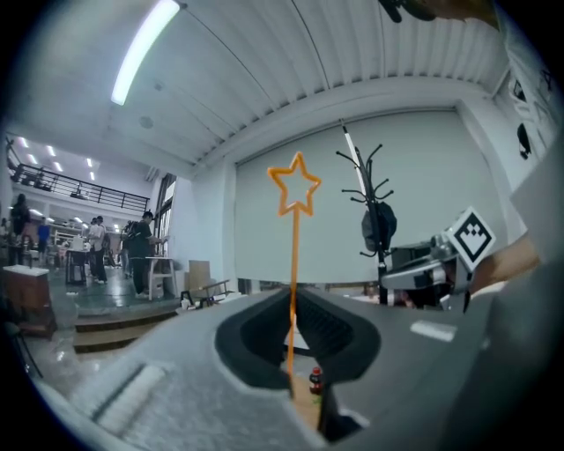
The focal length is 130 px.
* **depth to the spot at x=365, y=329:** 4.8 centimetres
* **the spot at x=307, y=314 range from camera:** 8.5 centimetres
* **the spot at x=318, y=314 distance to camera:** 7.4 centimetres
